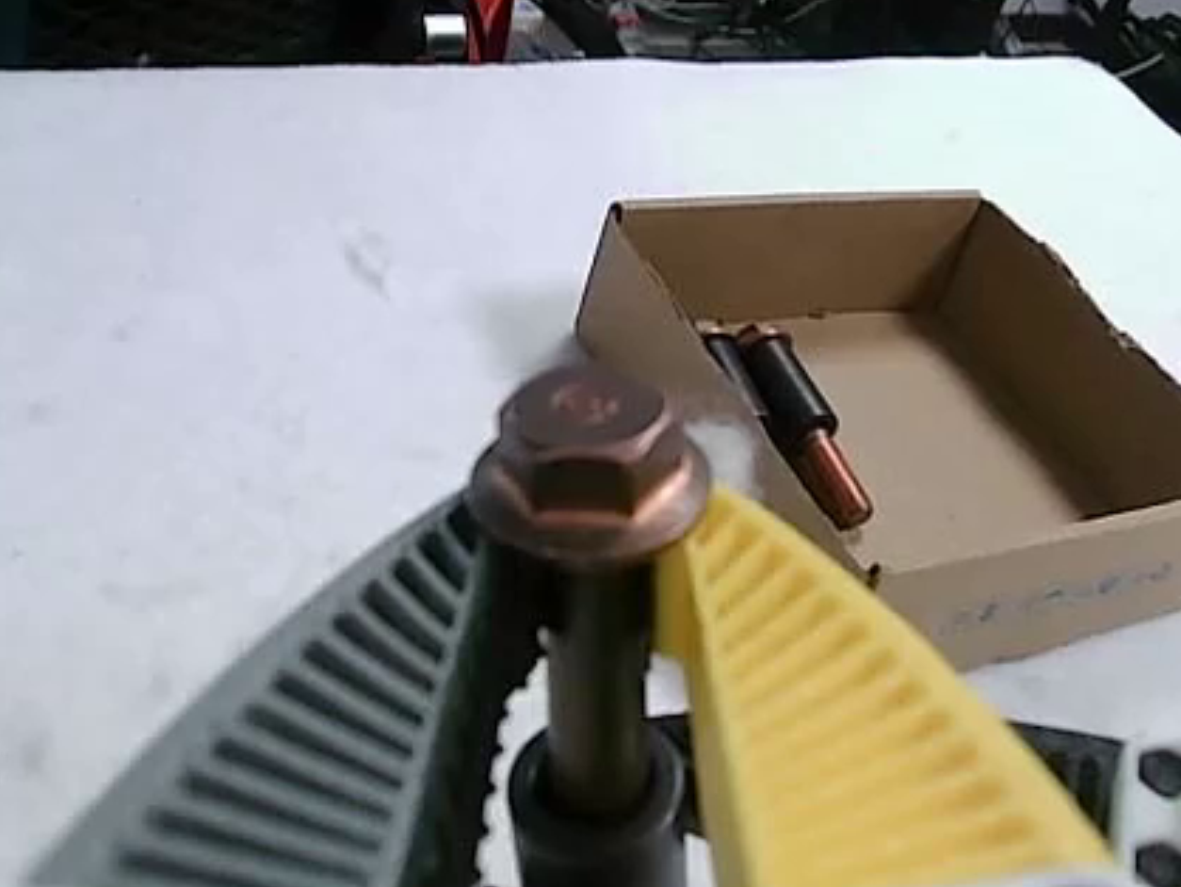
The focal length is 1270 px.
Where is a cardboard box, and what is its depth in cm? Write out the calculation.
Location: (1060, 492)
Opposite edges: (705, 201), (1177, 609)
Span in the image = sqrt((1177 - 705)^2 + (609 - 201)^2) = 624 px
Real span ≈ 18.2 cm
Depth = focal length * real span / span in the image = 1270 * 18.2 / 624 = 37.0 cm
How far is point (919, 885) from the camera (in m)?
0.080
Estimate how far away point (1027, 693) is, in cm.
33.3
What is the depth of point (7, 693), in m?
0.257
